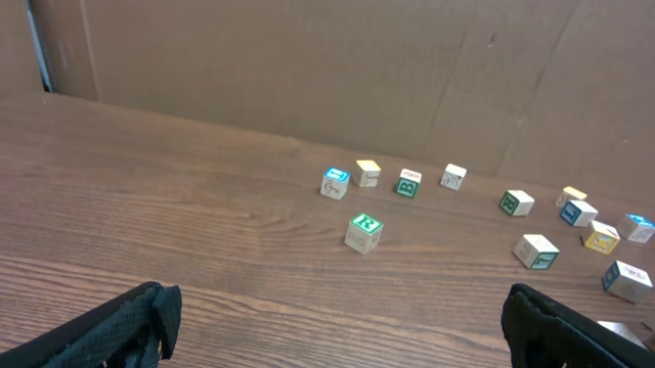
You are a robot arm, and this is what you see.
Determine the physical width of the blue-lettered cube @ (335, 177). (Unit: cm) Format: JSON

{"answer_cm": 3.5}

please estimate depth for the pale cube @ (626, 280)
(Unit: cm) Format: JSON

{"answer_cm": 37.2}

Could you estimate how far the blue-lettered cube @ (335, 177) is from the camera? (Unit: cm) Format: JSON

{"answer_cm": 45.0}

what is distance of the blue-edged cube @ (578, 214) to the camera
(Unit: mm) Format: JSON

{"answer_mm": 496}

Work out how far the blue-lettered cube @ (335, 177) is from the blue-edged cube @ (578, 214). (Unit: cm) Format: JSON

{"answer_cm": 37.5}

